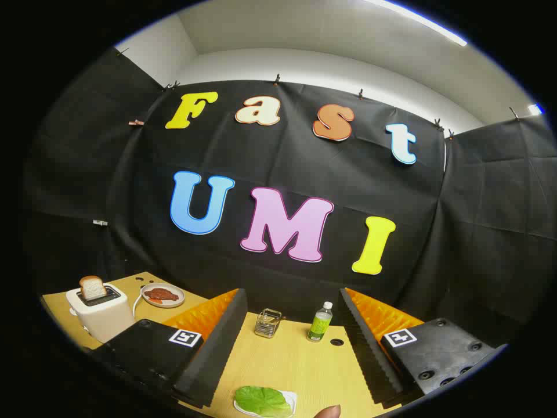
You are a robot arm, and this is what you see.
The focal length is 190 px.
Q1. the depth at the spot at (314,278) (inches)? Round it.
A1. 30 inches

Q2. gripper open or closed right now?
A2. The gripper is open.

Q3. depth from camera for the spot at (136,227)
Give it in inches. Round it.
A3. 34 inches

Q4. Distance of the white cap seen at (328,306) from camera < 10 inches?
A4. no

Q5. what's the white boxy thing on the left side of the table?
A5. a toaster

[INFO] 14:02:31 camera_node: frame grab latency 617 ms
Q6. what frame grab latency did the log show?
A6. 617 ms

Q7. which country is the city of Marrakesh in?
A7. Morocco

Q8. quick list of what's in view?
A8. toaster, bread, lettuce, bottle, plate, table, gripper jaws, black curtain, colorful letters

